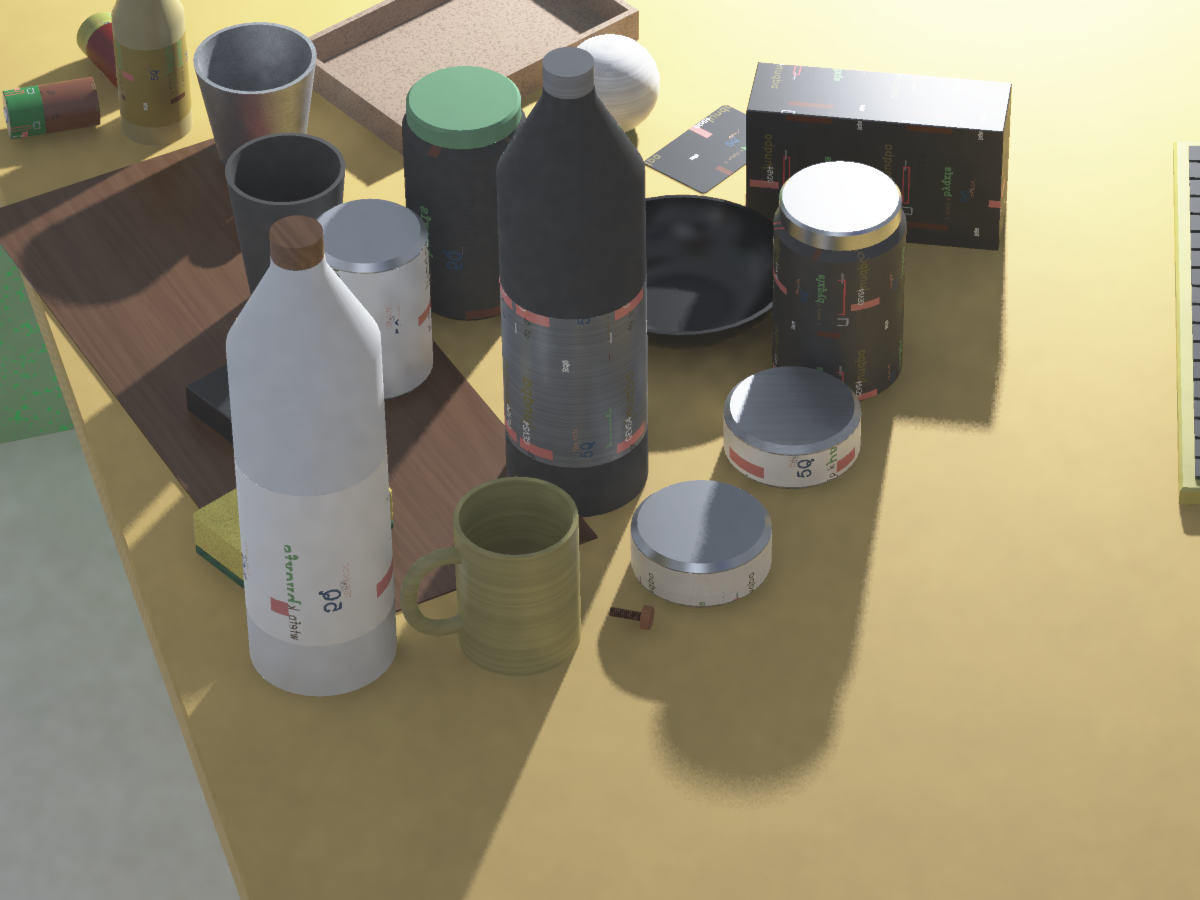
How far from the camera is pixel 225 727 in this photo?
9.888ft

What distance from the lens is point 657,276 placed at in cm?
332.9

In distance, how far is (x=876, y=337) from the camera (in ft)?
10.499

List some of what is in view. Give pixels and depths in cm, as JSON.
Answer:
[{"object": "jar", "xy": [459, 181], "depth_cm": 322.4}, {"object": "cup", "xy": [255, 82], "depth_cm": 344.4}]

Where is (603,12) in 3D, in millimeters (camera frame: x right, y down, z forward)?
(2, -302, 3550)

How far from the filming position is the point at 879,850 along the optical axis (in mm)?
2928

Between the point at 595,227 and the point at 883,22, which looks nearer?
the point at 595,227

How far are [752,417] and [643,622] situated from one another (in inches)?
6.89

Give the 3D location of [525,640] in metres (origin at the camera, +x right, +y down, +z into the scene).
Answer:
(-0.044, 0.112, 3.026)

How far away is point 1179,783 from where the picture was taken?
9.731 ft

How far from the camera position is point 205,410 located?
3216mm

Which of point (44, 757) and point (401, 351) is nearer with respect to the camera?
point (401, 351)

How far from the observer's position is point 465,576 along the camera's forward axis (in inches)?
118.67

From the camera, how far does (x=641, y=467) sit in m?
3.158

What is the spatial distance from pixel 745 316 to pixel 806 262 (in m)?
0.139

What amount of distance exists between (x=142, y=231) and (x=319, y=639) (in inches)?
18.65

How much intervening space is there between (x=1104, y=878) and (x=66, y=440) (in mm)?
1484

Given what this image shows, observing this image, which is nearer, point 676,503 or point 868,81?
point 676,503
